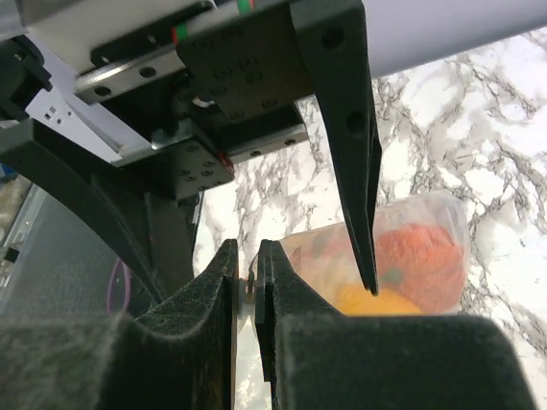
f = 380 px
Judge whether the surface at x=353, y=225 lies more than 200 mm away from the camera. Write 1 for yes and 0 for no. 0
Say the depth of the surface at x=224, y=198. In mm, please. Around 685 mm.
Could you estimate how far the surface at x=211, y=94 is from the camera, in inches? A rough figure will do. Roughly 6 in from the viewpoint.
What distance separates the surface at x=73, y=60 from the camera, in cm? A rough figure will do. Around 14 cm.
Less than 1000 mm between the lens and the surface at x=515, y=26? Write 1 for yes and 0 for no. 1
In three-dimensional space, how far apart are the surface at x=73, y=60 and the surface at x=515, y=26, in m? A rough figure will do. I'd say 0.72 m.
